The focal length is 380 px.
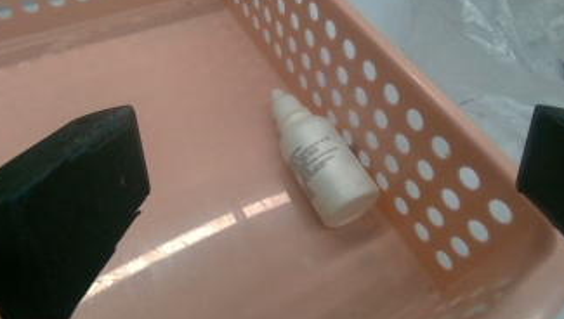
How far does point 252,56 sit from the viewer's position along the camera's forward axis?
25.4 centimetres

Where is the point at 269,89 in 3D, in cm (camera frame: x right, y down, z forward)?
(-0.7, -4.5, 23.8)

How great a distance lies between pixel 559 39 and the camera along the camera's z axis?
0.851 ft

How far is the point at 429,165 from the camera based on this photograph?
0.477 feet

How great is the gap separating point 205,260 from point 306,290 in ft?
0.160

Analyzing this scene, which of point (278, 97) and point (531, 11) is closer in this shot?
point (278, 97)

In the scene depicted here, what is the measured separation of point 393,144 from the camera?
16.2cm

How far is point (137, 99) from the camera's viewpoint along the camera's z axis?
0.762 feet

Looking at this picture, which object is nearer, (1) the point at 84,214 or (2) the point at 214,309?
(1) the point at 84,214

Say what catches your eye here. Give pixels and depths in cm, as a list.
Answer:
- bottle (323, 162): 17.6 cm

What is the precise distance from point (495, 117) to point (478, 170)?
13.3 centimetres

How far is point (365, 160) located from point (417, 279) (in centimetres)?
6.2

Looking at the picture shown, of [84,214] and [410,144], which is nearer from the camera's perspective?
[84,214]

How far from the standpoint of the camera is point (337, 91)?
0.608ft

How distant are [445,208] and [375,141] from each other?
4.4 centimetres

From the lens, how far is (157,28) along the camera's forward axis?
26.6cm

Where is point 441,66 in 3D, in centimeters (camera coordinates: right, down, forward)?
(11.3, -6.6, 25.5)

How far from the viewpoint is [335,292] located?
0.569ft
